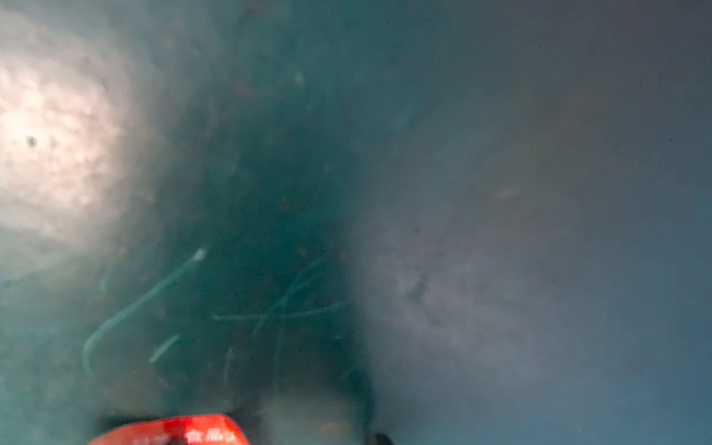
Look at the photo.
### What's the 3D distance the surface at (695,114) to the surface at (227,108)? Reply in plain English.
That's roughly 0.073 m.

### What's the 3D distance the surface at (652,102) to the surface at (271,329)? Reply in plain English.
That's roughly 0.070 m.

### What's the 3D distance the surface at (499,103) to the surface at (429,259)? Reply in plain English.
That's roughly 0.026 m.

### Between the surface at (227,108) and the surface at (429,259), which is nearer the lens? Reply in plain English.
The surface at (227,108), it seems.

